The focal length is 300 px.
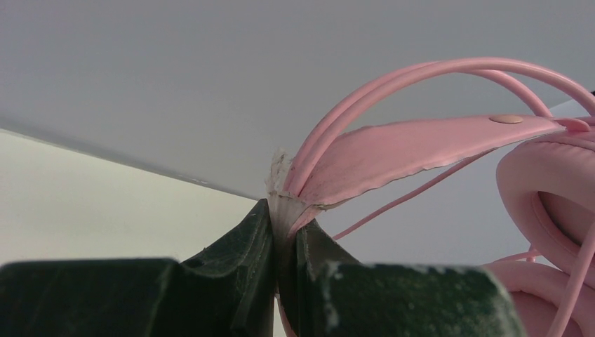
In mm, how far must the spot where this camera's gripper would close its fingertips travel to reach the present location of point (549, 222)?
156

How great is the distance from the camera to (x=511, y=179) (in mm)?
175

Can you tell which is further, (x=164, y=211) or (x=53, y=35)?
(x=164, y=211)

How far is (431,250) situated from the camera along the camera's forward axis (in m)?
0.914

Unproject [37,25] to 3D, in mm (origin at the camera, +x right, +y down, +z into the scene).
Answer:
(-336, -190, 390)

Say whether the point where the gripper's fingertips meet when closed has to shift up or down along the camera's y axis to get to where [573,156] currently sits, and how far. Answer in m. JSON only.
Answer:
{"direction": "up", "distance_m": 0.024}

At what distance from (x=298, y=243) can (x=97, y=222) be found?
641 mm

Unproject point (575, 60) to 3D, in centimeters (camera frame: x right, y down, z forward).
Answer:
(61.8, -24.8, 66.5)

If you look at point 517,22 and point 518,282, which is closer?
point 518,282

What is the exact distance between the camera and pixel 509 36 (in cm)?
56.1

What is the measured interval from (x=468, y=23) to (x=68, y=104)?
2.305 feet

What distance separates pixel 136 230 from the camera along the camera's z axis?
2.136 ft

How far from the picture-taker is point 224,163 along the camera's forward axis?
0.787m

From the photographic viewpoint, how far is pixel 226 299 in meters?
0.049

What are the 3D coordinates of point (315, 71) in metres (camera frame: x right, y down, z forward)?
(0.036, -0.183, 0.551)

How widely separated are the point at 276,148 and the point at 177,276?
0.739m

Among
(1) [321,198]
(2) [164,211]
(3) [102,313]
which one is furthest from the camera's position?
(2) [164,211]

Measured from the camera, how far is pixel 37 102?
50.2cm

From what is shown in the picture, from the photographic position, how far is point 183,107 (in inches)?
22.71

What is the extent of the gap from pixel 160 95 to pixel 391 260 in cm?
81.8

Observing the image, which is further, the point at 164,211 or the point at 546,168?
the point at 164,211

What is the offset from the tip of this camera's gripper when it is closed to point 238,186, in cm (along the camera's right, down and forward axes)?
(-17.1, 2.6, 77.8)

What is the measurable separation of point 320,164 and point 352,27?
0.431m

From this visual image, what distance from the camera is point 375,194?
106.6 centimetres

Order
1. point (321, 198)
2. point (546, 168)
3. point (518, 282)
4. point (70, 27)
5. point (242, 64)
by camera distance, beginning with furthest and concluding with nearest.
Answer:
point (242, 64) > point (70, 27) > point (518, 282) > point (546, 168) > point (321, 198)

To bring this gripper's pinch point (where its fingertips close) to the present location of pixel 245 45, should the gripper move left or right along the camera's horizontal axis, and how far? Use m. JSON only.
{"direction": "left", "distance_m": 0.073}
